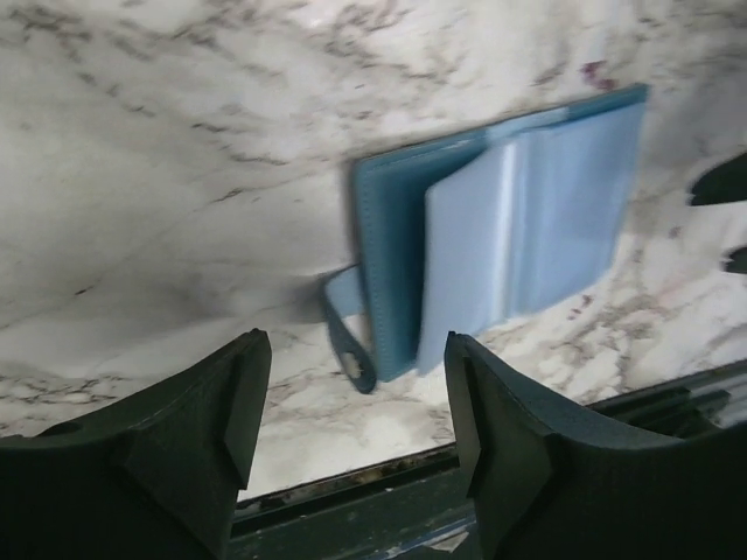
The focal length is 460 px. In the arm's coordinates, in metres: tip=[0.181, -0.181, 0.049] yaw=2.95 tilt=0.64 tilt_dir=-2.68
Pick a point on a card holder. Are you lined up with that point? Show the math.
Card holder: pixel (488, 222)
Spot straight below the gripper: (320, 305)
Error right in the picture: about 0.073 m
Error up in the picture: about 0.020 m
Picture right, in the arm's axes = (cos(yaw), sin(yaw)) = (cos(2.95), sin(2.95)) = (-0.982, 0.190)
Picture up, in the arm's axes = (-sin(yaw), cos(yaw)) = (-0.190, -0.982)
Move = error right * picture right + error up * picture up = 0.073 * (-0.982, 0.190) + 0.020 * (-0.190, -0.982) = (-0.075, -0.006) m
Target = tip + move = (0.181, -0.181) + (-0.075, -0.006) = (0.106, -0.187) m
Length of the move = sqrt((-0.075)^2 + (-0.006)^2) = 0.075 m
Lined up (within 0.02 m)? 0.075 >= 0.02, so no
